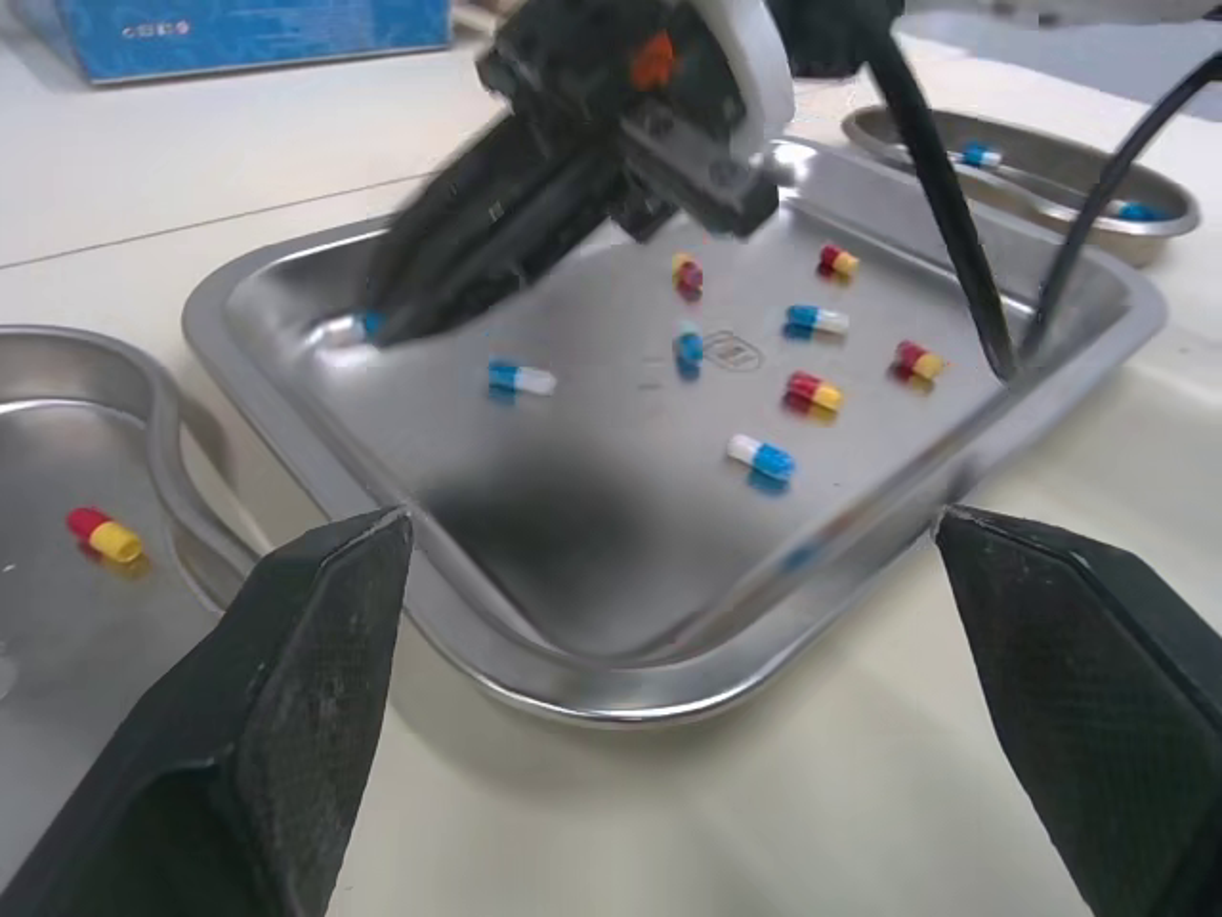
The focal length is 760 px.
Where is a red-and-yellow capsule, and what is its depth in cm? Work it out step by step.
Location: (913, 362)
Endpoints: (895, 351), (938, 373)
Size in the image = sqrt((938 - 895)^2 + (373 - 351)^2) = 48 px
Actual size: about 1.6 cm
Distance = focal length * actual size / size in the image = 760 * 1.6 / 48 = 25.3 cm
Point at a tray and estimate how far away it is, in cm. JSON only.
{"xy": [604, 572], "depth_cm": 18.6}
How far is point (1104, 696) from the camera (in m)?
0.069
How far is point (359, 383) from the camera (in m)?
0.234
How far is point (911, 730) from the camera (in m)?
0.160
